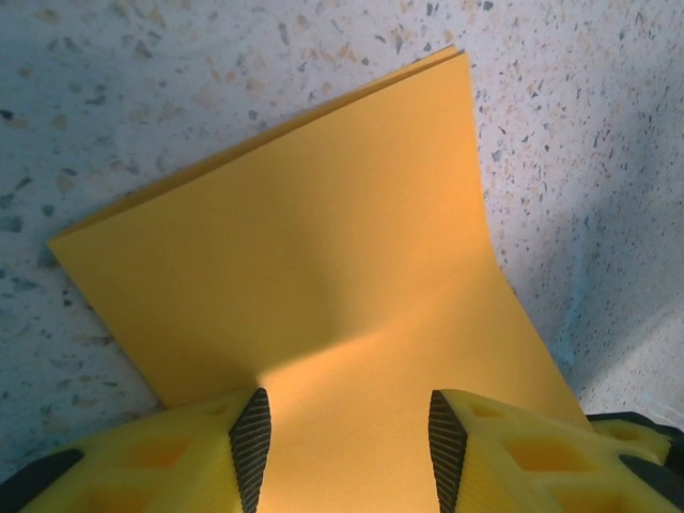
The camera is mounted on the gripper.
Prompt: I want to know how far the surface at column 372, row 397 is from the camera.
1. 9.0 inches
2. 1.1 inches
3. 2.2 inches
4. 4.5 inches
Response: 4

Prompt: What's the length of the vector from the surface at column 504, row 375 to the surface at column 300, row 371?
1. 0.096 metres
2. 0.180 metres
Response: 1

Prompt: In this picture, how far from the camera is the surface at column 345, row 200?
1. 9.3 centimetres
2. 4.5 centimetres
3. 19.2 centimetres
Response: 1

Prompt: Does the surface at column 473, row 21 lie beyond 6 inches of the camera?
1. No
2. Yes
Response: 1

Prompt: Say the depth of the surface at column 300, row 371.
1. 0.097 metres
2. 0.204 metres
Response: 1

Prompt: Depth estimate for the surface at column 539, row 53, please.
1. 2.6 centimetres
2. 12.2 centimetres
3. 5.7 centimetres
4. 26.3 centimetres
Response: 2

